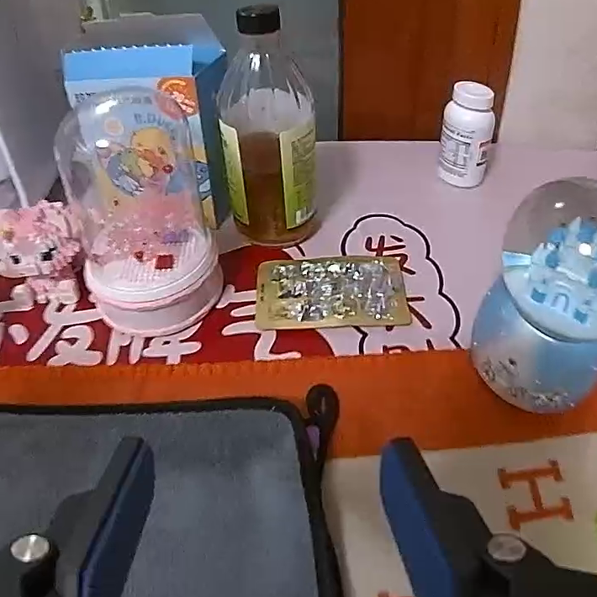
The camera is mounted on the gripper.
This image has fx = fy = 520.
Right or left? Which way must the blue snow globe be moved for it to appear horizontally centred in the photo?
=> Left.
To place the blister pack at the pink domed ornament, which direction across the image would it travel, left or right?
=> Left.
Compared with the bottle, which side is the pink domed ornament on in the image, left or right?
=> Left.
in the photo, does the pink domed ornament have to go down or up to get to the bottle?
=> Up.
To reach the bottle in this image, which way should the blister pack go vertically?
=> Up.
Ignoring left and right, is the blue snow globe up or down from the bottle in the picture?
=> Down.
